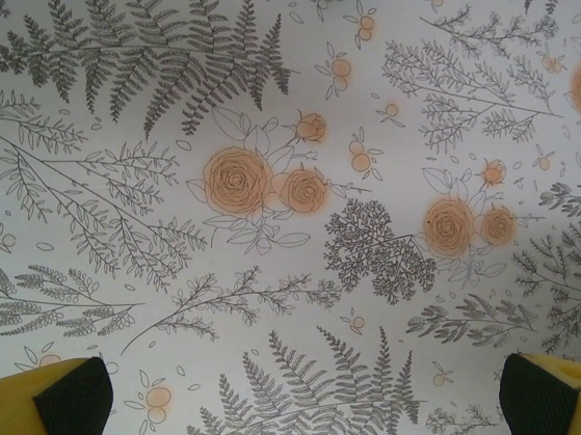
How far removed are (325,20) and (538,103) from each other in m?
0.17

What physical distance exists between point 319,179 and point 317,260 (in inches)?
1.98

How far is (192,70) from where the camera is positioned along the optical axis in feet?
0.77

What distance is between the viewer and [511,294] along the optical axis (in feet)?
0.95

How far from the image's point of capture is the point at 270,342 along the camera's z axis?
0.788 feet

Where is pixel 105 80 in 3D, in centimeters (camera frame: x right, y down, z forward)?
(-10.1, -7.5, 22.2)

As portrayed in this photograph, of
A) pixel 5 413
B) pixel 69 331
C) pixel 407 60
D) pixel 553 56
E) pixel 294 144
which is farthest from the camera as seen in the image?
pixel 553 56

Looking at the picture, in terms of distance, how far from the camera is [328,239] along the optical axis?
25.3cm

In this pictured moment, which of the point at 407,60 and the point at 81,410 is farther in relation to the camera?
the point at 407,60

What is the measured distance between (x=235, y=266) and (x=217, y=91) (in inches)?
4.03

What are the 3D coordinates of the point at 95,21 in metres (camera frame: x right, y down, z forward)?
(-0.106, -0.107, 0.222)

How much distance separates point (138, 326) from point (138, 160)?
91 millimetres

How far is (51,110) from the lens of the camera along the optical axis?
0.21 m

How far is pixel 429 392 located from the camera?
0.27m

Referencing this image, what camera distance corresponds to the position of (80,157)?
0.22m

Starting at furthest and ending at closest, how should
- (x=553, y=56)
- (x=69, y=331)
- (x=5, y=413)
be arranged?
1. (x=553, y=56)
2. (x=69, y=331)
3. (x=5, y=413)

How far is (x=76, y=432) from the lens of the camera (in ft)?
0.27

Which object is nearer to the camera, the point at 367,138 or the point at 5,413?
the point at 5,413

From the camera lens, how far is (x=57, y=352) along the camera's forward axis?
0.689 feet

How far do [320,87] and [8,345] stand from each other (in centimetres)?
22.4

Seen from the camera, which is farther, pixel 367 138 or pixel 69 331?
pixel 367 138

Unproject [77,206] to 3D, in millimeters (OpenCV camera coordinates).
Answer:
(-113, -6, 216)

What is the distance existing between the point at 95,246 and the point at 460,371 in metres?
0.25
